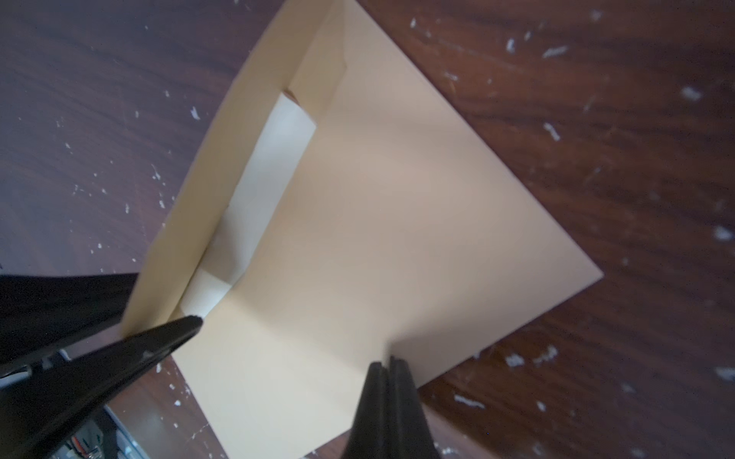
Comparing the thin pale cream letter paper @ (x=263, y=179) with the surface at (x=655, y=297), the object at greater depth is the thin pale cream letter paper @ (x=263, y=179).
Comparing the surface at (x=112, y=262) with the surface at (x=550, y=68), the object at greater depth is the surface at (x=112, y=262).
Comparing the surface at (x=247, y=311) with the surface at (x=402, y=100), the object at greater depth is the surface at (x=247, y=311).
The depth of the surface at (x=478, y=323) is 8.9 centimeters.
